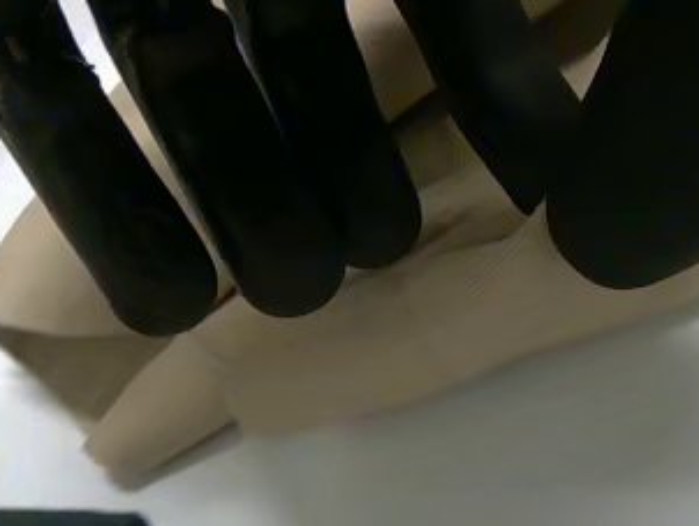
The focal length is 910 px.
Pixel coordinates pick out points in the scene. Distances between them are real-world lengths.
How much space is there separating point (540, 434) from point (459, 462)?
1.4 centimetres

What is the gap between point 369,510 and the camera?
0.150 meters

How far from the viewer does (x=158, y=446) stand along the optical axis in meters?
0.189

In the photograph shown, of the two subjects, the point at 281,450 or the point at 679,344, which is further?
the point at 281,450

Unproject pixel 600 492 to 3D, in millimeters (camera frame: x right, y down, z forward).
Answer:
(36, 33, 126)

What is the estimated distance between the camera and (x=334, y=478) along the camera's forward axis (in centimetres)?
15.9

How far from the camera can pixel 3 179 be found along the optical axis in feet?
1.256

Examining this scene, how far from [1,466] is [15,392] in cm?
2.7

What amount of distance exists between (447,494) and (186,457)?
70 mm

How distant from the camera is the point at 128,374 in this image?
8.00 inches

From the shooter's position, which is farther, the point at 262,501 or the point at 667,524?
the point at 262,501

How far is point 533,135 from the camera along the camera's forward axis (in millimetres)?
129

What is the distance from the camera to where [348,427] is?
16.6 centimetres

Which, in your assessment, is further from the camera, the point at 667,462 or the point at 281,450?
the point at 281,450

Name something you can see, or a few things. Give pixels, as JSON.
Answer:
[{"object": "tan cloth", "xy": [346, 351]}]

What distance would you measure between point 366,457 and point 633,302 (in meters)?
0.053

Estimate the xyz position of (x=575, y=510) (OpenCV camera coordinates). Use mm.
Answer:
(32, 35, 126)

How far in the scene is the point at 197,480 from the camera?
0.601 feet
